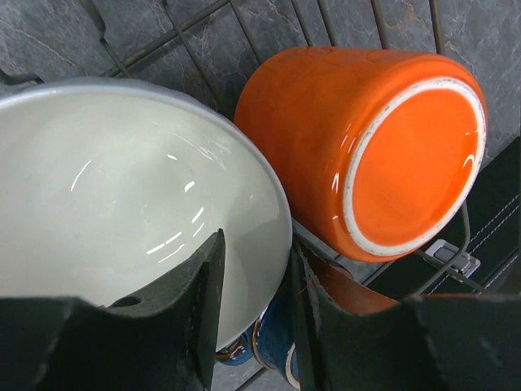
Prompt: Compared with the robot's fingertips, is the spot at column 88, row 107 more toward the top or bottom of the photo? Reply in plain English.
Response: The spot at column 88, row 107 is closer to the top edge than the robot's fingertips.

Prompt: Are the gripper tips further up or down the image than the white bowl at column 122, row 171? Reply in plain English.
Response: In the image, the gripper tips appear further down.

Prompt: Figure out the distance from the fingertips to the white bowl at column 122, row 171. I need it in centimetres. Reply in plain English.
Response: Measured from the fingertips, the white bowl is 7 centimeters away.

